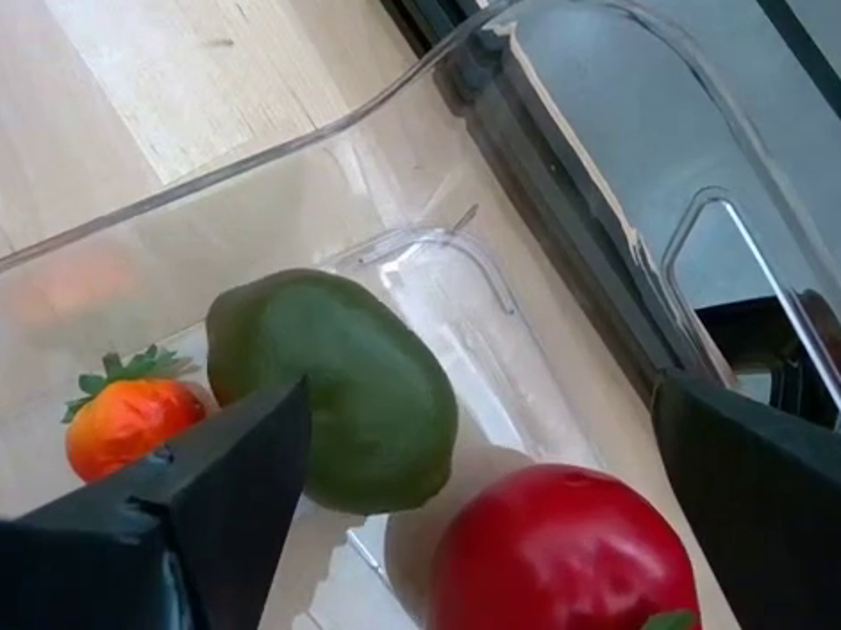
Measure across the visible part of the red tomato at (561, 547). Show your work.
True span ≈ 5.6 cm
Endpoints: (440, 547), (682, 547)
Apparent span = 682 − 440 = 242 px
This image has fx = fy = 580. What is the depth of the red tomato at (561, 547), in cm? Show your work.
Distance = focal length × true span ÷ apparent span = 580 × 5.6 ÷ 242 = 13.4 cm
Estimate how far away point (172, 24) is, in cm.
19.3
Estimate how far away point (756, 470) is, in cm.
7.6
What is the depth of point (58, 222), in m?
0.177
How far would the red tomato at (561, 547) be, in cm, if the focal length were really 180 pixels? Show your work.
Distance = focal length × true span ÷ apparent span = 180 × 5.6 ÷ 242 = 4.2 cm
